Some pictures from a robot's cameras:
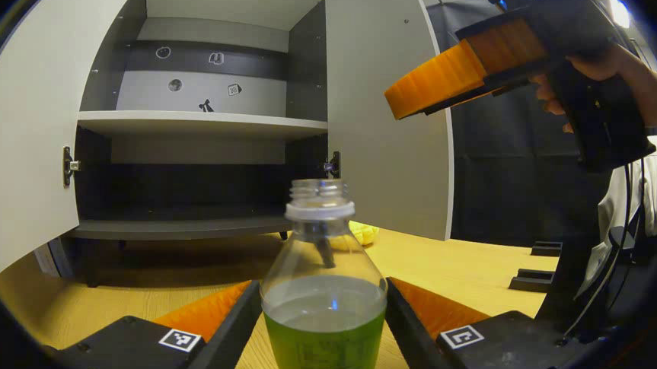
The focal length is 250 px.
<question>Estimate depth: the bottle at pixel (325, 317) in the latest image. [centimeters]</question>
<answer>9.6</answer>
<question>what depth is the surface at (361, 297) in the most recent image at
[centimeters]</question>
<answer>10.4</answer>
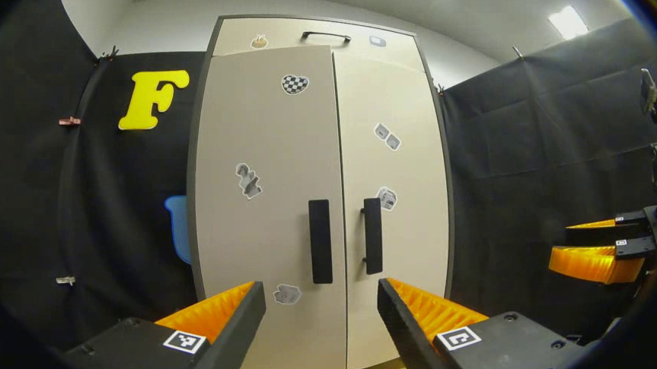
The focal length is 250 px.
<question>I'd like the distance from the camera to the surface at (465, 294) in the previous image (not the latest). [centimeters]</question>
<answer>32.9</answer>
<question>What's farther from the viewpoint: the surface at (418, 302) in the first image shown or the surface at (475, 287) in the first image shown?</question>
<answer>surface at (475, 287) in the first image shown</answer>
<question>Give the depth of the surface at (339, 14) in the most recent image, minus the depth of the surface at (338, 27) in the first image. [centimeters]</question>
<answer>115.7</answer>
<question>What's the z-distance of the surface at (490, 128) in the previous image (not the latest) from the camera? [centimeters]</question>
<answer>87.1</answer>
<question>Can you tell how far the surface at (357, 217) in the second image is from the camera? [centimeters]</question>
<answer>32.6</answer>
